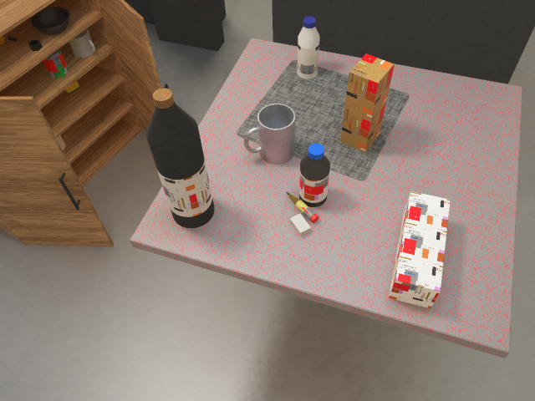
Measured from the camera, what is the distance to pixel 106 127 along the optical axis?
7.030 ft

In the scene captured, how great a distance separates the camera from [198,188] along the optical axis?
887 millimetres

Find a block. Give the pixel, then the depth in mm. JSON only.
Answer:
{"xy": [300, 225], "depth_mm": 951}

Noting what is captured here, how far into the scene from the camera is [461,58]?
142.0cm

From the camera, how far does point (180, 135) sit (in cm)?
78.1

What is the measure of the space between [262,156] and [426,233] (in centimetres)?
39.6

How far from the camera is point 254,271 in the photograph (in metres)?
0.908

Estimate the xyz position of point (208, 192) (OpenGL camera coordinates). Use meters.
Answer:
(-0.114, 0.015, -0.929)

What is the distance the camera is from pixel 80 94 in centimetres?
204.6

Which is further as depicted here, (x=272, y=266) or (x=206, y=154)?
(x=206, y=154)

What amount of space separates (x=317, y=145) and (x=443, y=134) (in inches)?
14.81

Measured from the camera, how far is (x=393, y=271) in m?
0.896

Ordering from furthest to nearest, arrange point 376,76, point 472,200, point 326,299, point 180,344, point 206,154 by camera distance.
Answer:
point 180,344 > point 206,154 > point 472,200 > point 376,76 > point 326,299

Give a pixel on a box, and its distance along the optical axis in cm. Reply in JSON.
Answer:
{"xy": [420, 251], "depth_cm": 84.3}

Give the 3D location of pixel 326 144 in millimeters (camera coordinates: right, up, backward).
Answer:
(134, 127, -1095)

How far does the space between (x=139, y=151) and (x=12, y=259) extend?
715 millimetres

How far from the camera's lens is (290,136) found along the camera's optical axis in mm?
1013

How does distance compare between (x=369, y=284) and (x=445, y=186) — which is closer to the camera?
(x=369, y=284)

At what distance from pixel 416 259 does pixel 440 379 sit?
97.1cm
